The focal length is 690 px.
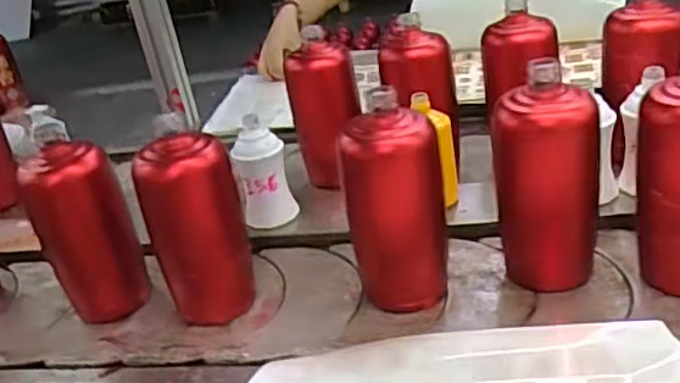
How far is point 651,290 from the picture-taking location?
0.57 meters

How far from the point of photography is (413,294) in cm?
58.7

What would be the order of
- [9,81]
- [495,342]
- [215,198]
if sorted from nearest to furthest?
1. [495,342]
2. [215,198]
3. [9,81]

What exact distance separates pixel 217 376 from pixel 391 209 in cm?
19.1

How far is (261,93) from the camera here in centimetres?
125.4

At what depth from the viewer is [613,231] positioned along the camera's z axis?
2.169 feet

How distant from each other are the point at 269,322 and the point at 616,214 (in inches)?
13.82

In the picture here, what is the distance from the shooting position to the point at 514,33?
758 mm

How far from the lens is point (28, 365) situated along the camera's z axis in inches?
23.90

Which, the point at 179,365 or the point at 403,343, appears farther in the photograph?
the point at 179,365

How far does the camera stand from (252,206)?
75.0 cm

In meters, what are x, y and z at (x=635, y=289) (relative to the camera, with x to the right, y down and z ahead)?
(0.248, 0.082, 0.580)

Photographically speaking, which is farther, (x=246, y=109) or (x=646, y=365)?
(x=246, y=109)

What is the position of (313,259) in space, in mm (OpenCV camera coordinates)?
(-27, 69, 704)

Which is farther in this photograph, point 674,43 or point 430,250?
point 674,43

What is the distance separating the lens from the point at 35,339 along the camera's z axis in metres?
0.66

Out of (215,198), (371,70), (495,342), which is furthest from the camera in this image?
(371,70)

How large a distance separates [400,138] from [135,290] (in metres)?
0.31

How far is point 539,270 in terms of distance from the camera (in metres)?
0.58

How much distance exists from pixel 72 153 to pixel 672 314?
52.4cm

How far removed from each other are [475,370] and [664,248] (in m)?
0.20

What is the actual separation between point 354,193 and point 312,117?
0.871ft

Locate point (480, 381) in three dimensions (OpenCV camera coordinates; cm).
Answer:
(9.3, 12.5, 45.5)
